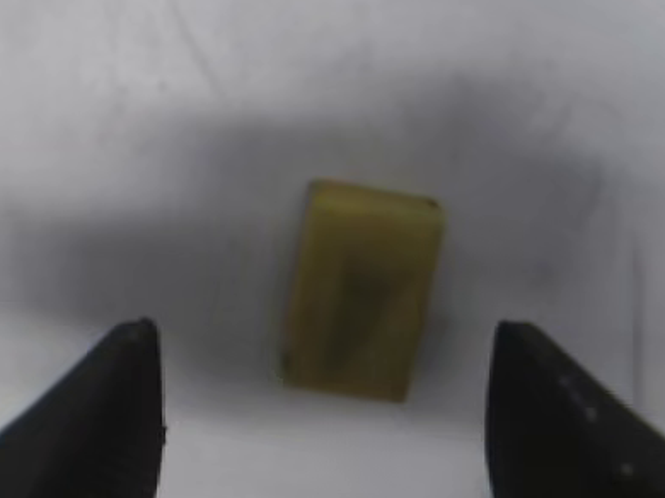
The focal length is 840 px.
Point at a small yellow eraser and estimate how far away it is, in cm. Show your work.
Location: (365, 285)
Opposite edges: (343, 394), (380, 187)
Apparent span = sqrt((380 - 343)^2 + (394 - 187)^2) = 210 px
Real span: about 3.3 cm
Distance = focal length * real span / apparent span = 840 * 3.3 / 210 = 13.2 cm
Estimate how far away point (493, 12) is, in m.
0.13
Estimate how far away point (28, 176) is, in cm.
13.5
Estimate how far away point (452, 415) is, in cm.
14.6
